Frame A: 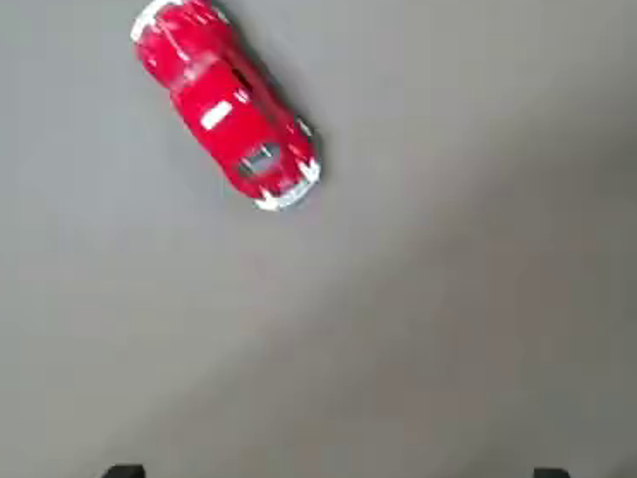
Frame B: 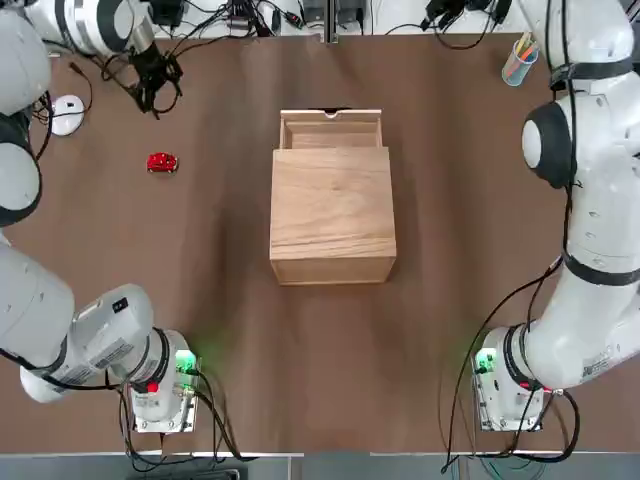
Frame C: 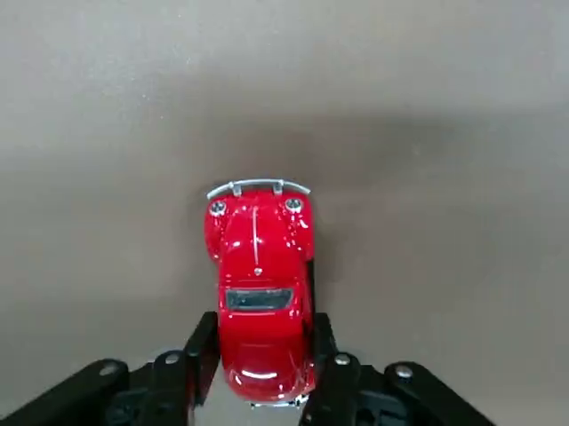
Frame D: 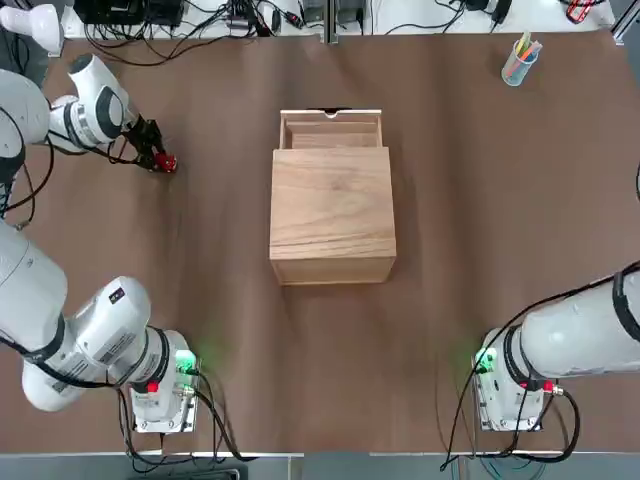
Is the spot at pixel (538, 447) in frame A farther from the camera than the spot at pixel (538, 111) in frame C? Yep.
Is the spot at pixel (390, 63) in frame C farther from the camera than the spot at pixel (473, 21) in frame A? Nope.
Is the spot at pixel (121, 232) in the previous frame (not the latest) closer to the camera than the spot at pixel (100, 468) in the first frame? Yep.
